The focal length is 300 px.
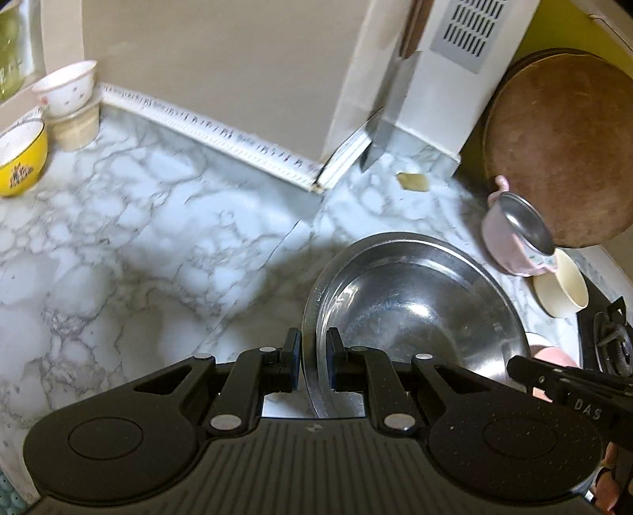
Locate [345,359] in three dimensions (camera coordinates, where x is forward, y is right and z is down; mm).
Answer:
(108, 12, 37)

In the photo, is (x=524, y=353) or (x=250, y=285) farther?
(x=250, y=285)

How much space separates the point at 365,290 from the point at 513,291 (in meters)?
0.305

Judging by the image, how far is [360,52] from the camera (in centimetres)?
19.8

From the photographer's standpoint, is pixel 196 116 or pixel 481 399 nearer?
pixel 481 399

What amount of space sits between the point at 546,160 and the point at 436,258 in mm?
342

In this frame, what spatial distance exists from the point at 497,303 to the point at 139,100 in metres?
0.503

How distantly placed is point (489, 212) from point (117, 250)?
1.620 ft

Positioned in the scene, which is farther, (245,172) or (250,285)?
(245,172)

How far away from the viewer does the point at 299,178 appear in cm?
30.1

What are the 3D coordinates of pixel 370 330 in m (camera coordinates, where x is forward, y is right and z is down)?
(0.216, 0.043, 0.050)

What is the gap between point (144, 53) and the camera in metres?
0.266

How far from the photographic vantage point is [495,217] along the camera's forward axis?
36.4cm

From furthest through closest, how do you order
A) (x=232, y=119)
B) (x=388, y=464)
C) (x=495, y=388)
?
(x=232, y=119)
(x=495, y=388)
(x=388, y=464)

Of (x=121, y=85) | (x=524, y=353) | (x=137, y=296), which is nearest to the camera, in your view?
(x=524, y=353)

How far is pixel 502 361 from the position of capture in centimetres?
19.6

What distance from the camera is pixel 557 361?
26.0 cm

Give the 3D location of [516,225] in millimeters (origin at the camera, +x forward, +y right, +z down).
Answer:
(402, 336, -63)

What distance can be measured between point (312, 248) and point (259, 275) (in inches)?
2.73

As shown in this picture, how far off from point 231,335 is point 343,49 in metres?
0.262

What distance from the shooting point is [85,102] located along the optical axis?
294 mm

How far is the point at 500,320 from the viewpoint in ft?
0.678

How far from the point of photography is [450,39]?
11.98 inches
